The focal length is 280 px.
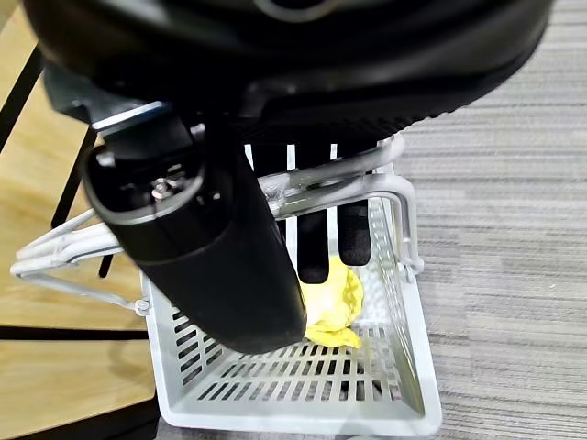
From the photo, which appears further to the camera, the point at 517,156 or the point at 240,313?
the point at 517,156

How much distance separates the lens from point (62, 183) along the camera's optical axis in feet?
1.167

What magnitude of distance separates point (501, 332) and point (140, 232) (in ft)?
2.165

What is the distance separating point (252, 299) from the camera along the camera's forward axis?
71 mm

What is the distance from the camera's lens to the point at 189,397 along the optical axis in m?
0.311

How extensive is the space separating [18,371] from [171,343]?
0.177 metres

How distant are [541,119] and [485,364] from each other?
1.860 feet

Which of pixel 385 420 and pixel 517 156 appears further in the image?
pixel 517 156

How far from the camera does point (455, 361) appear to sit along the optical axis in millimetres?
521

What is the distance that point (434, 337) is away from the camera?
1.769 ft

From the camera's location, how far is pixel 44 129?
0.333 m

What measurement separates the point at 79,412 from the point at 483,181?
2.758ft

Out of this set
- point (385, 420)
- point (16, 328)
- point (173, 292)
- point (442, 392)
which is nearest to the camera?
point (173, 292)

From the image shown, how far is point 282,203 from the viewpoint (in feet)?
0.301

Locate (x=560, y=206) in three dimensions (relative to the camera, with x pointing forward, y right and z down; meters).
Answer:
(0.573, 0.556, -0.047)

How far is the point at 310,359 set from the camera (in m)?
0.337

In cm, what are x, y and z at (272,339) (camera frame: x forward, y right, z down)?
(8.7, -0.7, 3.5)

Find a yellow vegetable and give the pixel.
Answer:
(336,303)
